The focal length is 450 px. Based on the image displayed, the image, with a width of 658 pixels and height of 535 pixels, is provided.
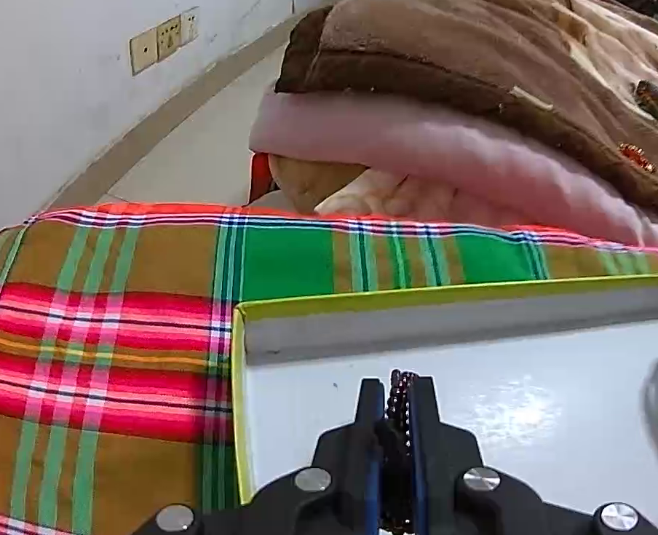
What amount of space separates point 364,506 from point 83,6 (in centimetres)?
92.3

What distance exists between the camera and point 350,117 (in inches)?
14.17

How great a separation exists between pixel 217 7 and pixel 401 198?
1001mm

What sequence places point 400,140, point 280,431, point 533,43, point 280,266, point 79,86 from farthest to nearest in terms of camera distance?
point 79,86 → point 533,43 → point 400,140 → point 280,266 → point 280,431

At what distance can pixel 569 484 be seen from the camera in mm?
154

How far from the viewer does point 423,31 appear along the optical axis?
1.188ft

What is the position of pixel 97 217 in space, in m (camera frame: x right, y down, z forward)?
(-0.127, -0.027, 0.222)

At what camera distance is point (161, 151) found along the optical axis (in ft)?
3.438

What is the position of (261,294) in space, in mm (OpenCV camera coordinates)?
(-31, 12, 202)

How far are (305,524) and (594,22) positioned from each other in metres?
1.033

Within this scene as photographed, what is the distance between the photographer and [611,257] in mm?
240

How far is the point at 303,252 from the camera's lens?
0.217m

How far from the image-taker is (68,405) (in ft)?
0.513

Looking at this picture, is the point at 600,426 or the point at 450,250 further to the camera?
the point at 450,250

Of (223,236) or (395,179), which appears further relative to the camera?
(395,179)

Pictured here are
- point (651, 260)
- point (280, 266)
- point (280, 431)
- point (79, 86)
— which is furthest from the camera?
point (79, 86)

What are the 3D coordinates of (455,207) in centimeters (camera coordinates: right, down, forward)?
(11.0, -5.3, 38.2)

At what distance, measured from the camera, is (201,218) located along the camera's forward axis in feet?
0.738

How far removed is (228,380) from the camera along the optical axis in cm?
17.5

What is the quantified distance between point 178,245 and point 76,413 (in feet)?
0.309

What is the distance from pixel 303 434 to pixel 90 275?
0.127 meters

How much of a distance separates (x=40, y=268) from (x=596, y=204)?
412 millimetres

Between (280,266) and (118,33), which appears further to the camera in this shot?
(118,33)
